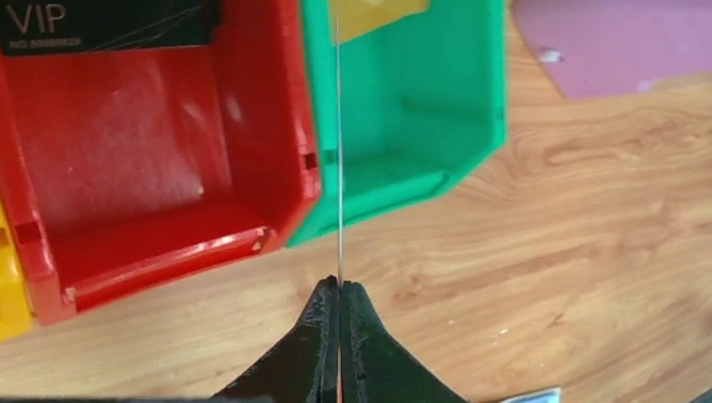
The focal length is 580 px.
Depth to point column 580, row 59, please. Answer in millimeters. ~416 millimeters
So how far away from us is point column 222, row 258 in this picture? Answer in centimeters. ~27.6 centimeters
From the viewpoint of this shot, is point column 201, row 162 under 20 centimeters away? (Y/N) N
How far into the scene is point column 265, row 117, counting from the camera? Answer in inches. ~10.2 inches
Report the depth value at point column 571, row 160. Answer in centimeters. ~49.5 centimeters
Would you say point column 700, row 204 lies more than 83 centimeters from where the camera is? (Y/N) N
